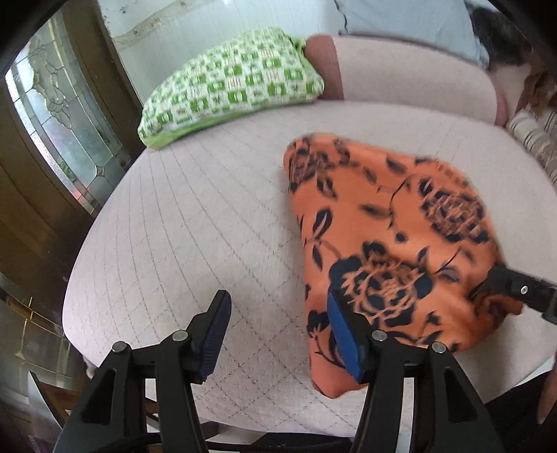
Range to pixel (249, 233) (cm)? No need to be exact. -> About 26 cm
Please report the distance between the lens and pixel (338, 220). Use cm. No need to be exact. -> About 16 cm
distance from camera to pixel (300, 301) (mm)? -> About 200 mm
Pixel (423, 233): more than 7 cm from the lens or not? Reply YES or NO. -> YES
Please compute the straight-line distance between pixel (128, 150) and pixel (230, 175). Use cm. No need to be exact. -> About 86 cm
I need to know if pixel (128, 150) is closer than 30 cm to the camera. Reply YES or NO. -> NO
